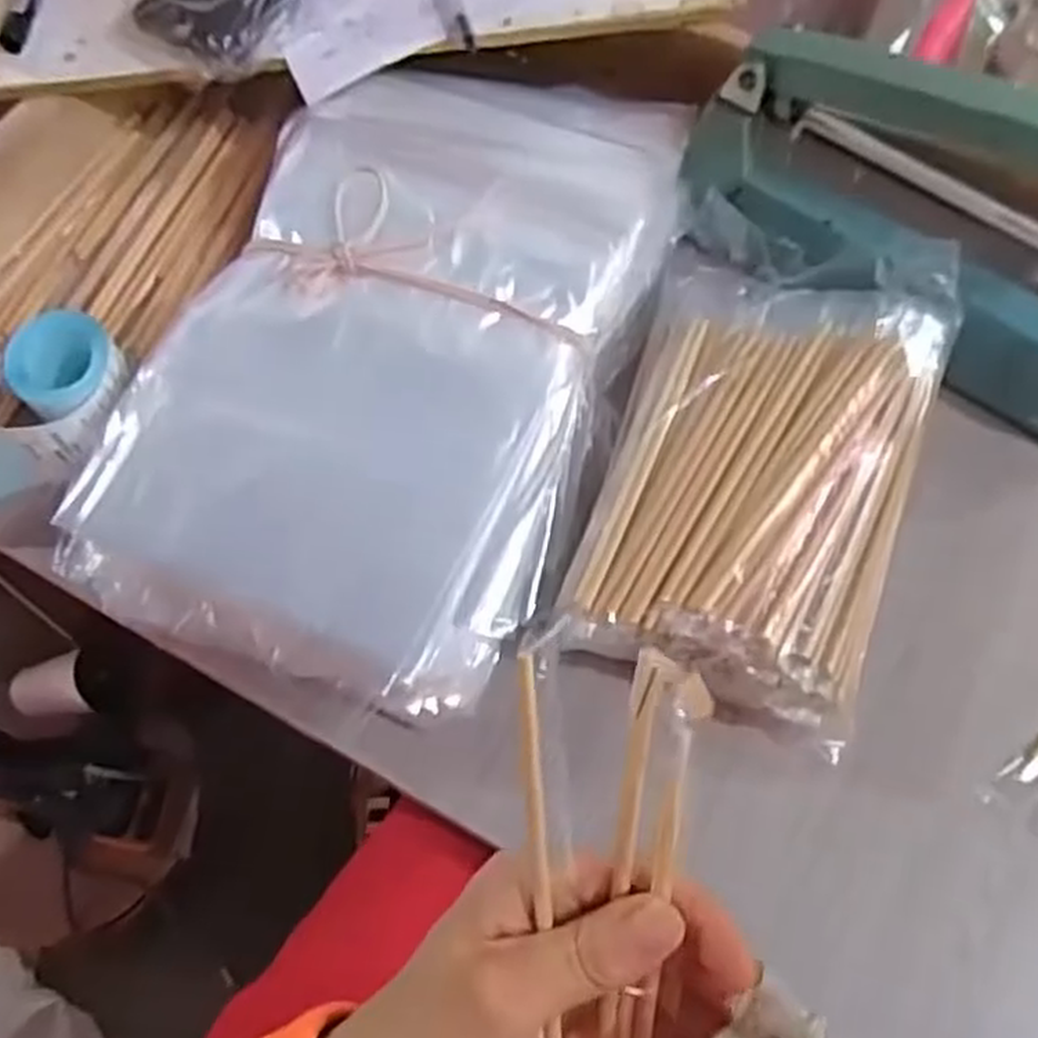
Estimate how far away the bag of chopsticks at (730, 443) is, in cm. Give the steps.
Edges: (931, 241), (798, 738)
Physical span ≈ 28.3 cm
Apparent span = √((931 − 798)² + (738 − 241)²) = 514 px
Focal length ≈ 950 px
Depth = focal length × physical span / apparent span = 950 × 28.3 / 514 = 52.3 cm
